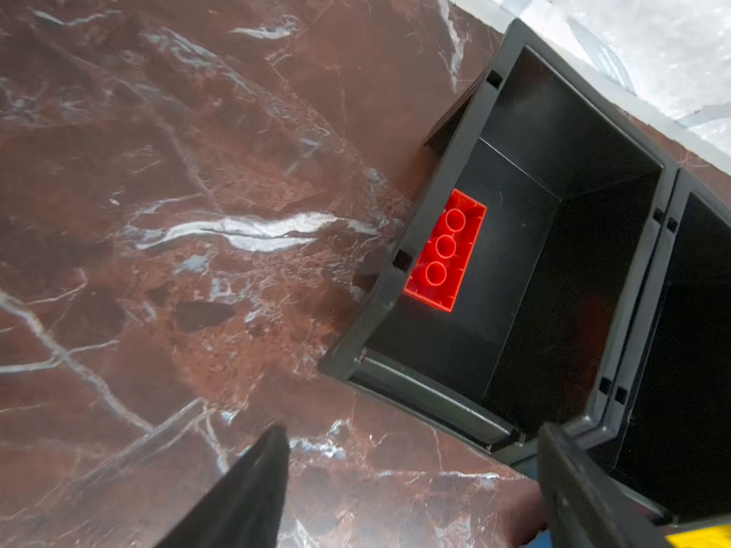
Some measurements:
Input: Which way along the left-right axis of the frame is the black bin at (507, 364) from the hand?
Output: right
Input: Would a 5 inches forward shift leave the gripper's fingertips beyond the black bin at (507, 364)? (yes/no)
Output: Yes
